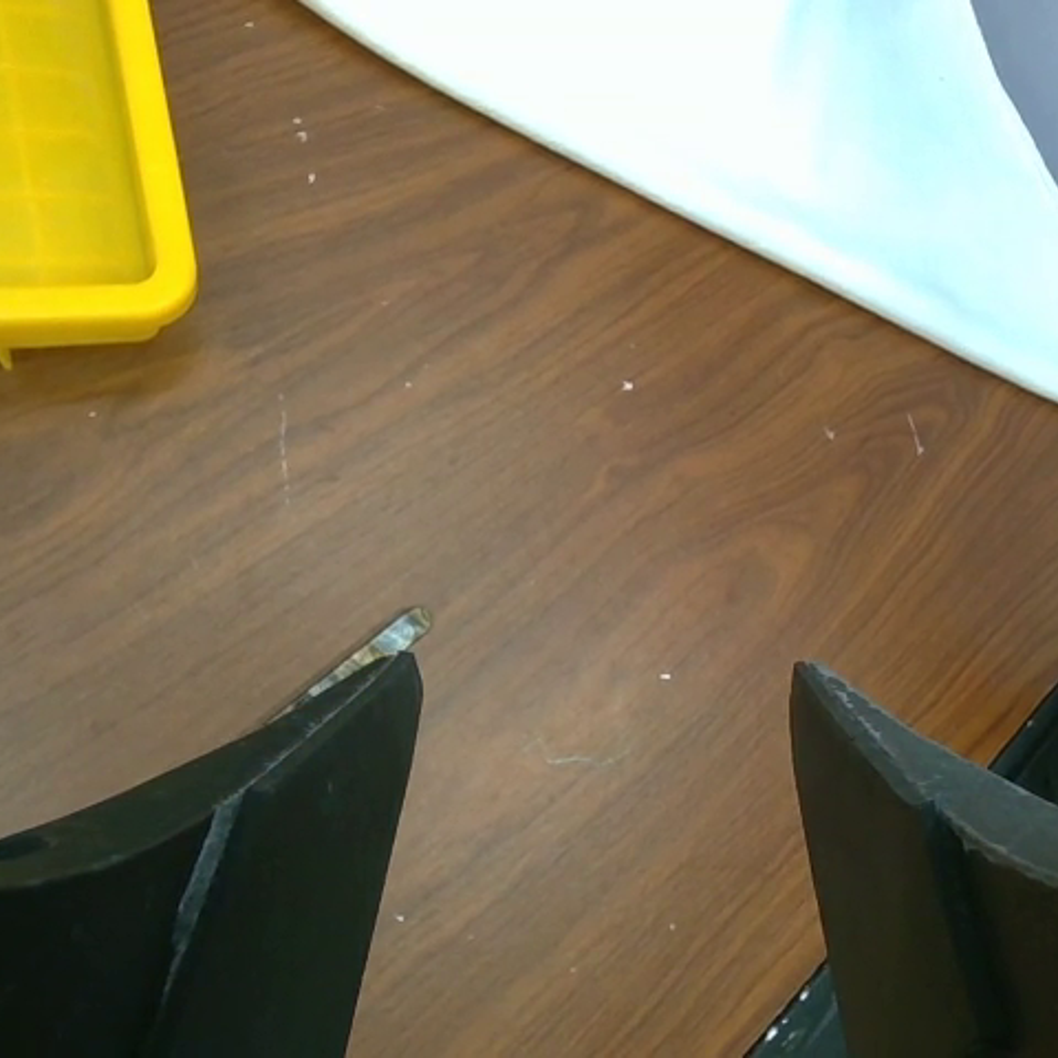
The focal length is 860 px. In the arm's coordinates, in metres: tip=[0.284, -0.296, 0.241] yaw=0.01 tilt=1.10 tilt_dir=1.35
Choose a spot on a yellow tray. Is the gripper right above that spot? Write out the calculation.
Yellow tray: at (58, 221)
Spot straight below the gripper: (397, 702)
Error right in the image ≈ -0.136 m
Error up in the image ≈ 0.176 m
Image right, in the arm's axes = (cos(yaw), sin(yaw)) = (cos(0.01), sin(0.01)) = (1.000, 0.010)
Image up, in the arm's axes = (-sin(yaw), cos(yaw)) = (-0.010, 1.000)
Move = error right × image right + error up × image up = -0.136 × (1.000, 0.010) + 0.176 × (-0.010, 1.000) = (-0.138, 0.175) m
Goal = tip + move = (0.284, -0.296) + (-0.138, 0.175) = (0.146, -0.121) m
Distance to move = √((-0.138)² + 0.175²) = 0.223 m
Lined up (within 0.02 m)? 0.223 ≥ 0.02, so no
